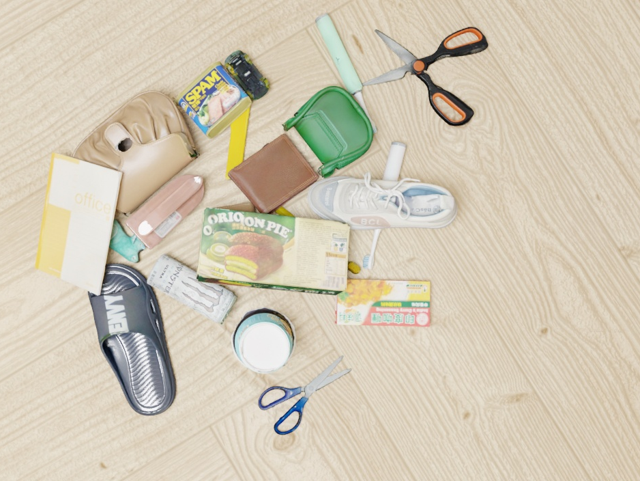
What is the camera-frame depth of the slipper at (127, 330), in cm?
103.4
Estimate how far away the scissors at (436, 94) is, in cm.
108.0
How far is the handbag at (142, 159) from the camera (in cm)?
104.0
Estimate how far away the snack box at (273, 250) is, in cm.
101.4
